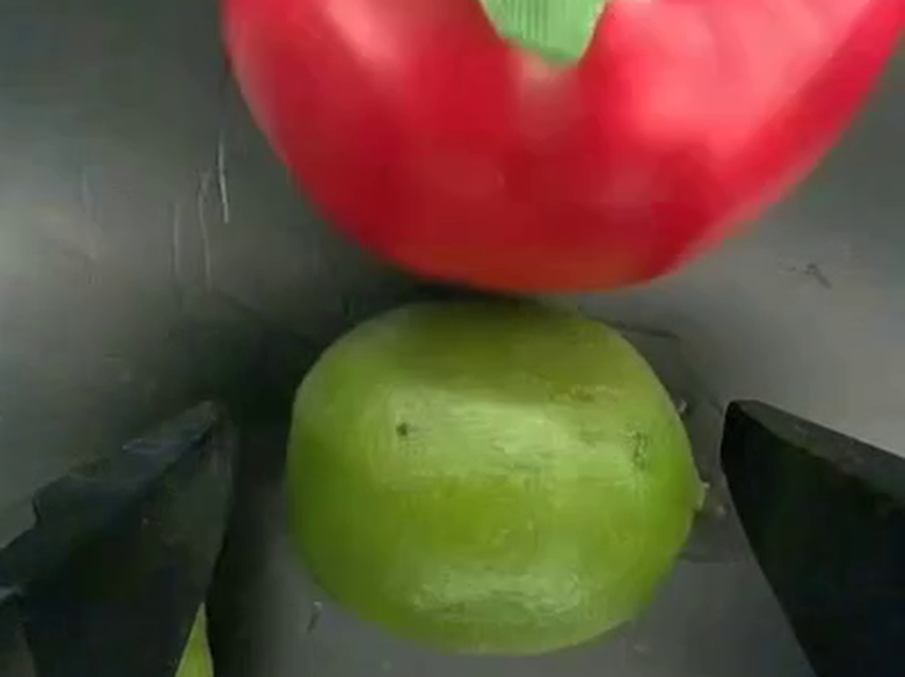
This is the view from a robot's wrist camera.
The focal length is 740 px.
Determine the vertical component, in the gripper camera image, of the red pepper at (535, 164)'s offset from the gripper's pointing line. Roughly is fine.
Answer: 0.05 metres up
Is the gap between the fingertips and the green lime-like fruit at (494, 480) smaller than 0.05 metres?
Answer: yes
